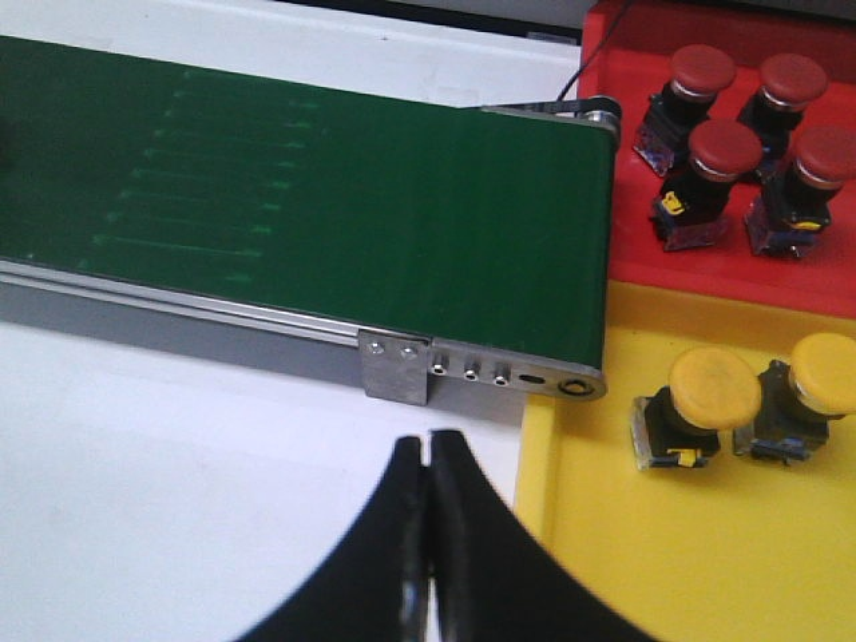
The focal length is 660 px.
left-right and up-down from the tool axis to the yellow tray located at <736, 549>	right: 5.7 inches and down: 5.9 inches
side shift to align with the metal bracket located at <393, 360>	left: 0.7 inches
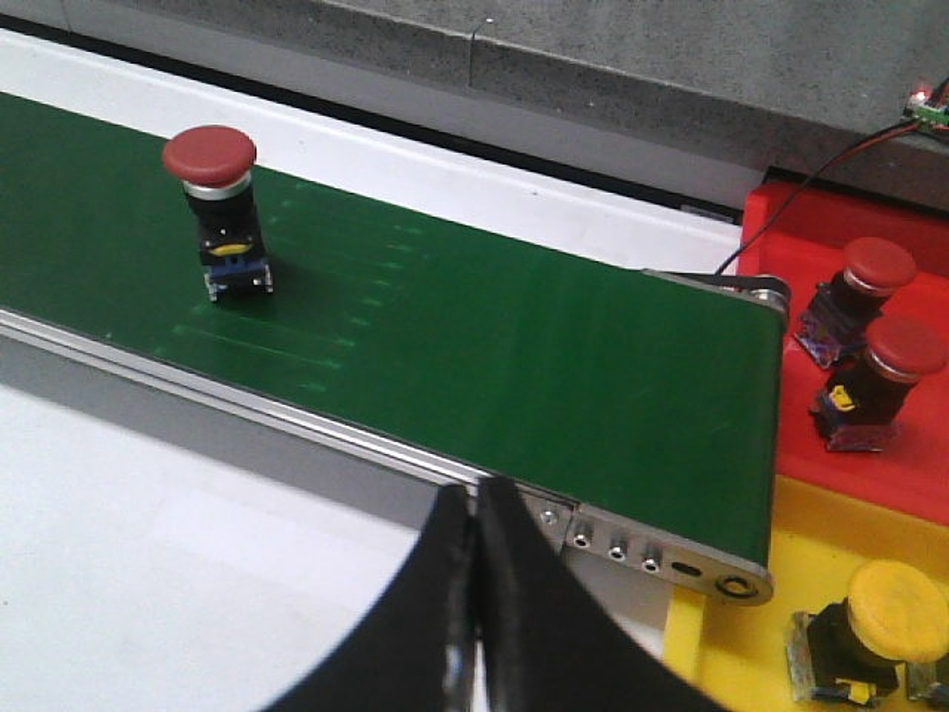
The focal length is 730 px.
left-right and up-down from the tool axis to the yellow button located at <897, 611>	right: 5.9 inches and down: 4.5 inches
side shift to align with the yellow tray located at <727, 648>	right: 4.4 inches
